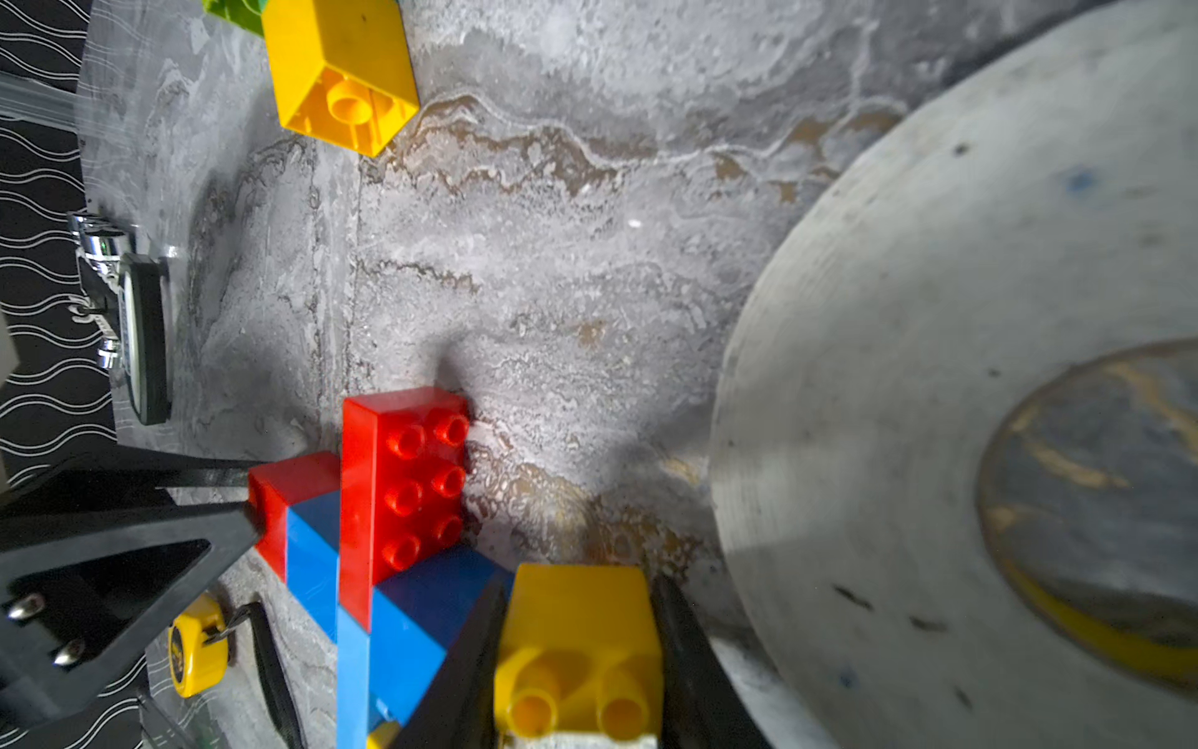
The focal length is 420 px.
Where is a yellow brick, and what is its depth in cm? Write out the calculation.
Location: (347, 97)
Opposite edges: (274, 87), (410, 61)
Apparent size = sqrt((410 - 274)^2 + (87 - 61)^2) = 138 px
Physical size: about 4.3 cm
Distance from the camera = focal length * physical size / apparent size = 420 * 4.3 / 138 = 13.1 cm
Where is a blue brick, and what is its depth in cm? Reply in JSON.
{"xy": [422, 604], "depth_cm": 11.6}
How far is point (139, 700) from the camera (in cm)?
53.1
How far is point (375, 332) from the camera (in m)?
0.171
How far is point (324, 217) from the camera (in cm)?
18.9
